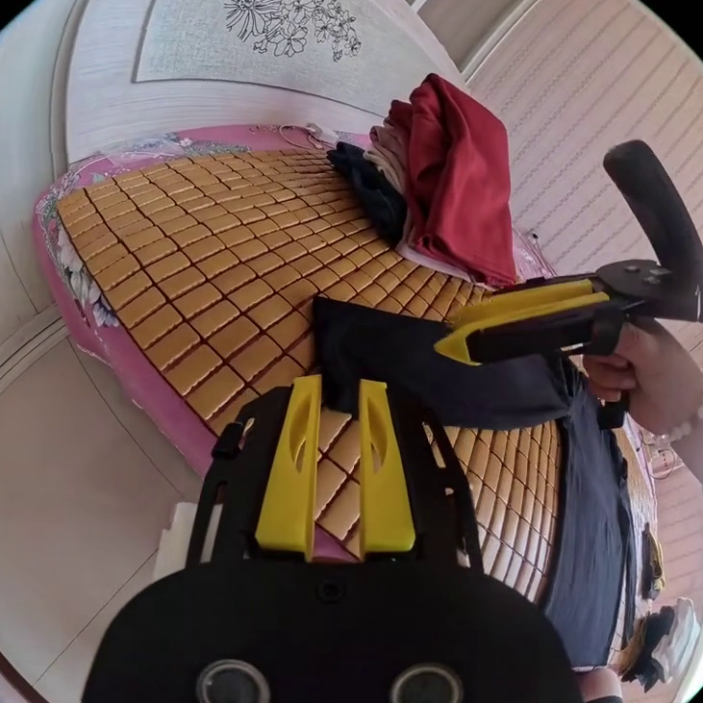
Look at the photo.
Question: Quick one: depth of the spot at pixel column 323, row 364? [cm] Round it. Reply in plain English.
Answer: From the lens, the spot at pixel column 323, row 364 is about 21 cm away.

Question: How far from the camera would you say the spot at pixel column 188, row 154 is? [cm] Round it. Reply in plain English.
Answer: Relative to the camera, the spot at pixel column 188, row 154 sits at a depth of 30 cm.

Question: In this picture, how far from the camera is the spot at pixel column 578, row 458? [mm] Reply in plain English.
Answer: The distance from the camera to the spot at pixel column 578, row 458 is 338 mm.

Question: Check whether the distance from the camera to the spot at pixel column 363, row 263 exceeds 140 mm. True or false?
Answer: True

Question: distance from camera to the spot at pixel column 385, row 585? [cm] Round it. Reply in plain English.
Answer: Along the camera's viewing axis, the spot at pixel column 385, row 585 is 4 cm out.

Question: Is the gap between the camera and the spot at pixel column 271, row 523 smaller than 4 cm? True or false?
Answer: False

